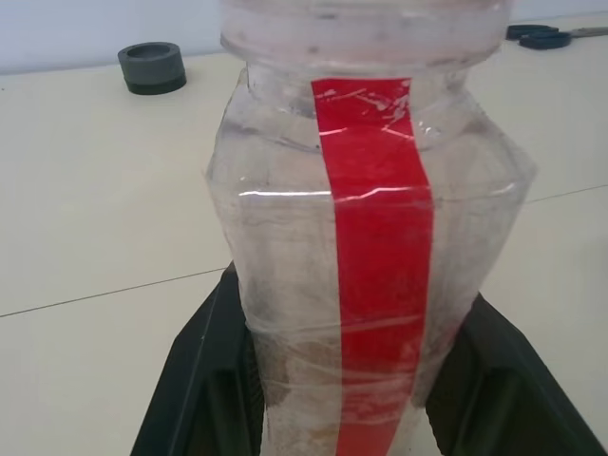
(1) Report the depth value at the point at (366, 427).
[A] 3.9 centimetres
[B] 6.8 centimetres
Solution: [B] 6.8 centimetres
(2) I'd like the distance from the camera to the point at (445, 359).
[A] 12.8 centimetres
[B] 24.8 centimetres
[C] 3.4 centimetres
[D] 6.6 centimetres
Solution: [D] 6.6 centimetres
(3) Need to know how much deeper the point at (192, 75) is than the point at (431, 419).
[A] 37.3 centimetres
[B] 69.0 centimetres
Solution: [A] 37.3 centimetres
